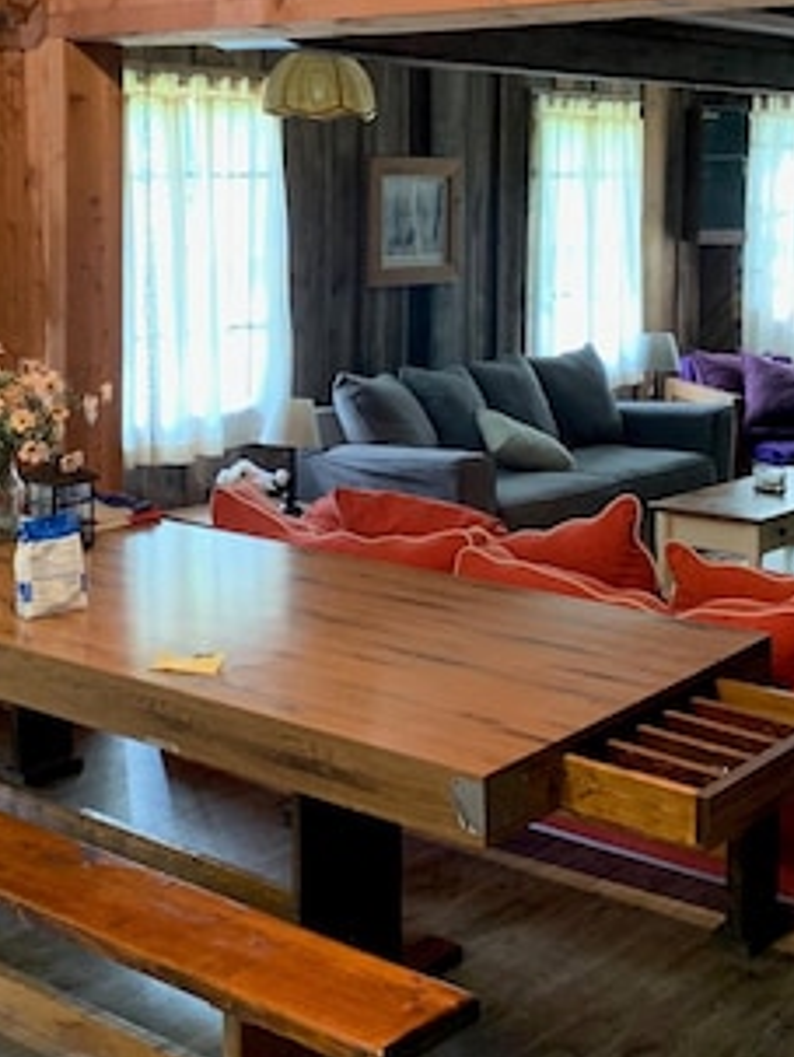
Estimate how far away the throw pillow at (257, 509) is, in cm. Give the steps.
Opposite edges: (209, 504), (294, 521)
Physical size ~ 21.5 cm
Apparent size = sqrt((294 - 209)**2 + (521 - 504)**2) = 87 px
Focal length ~ 1670 px
Depth = focal length * physical size / apparent size = 1670 * 21.5 / 87 = 412.7 cm
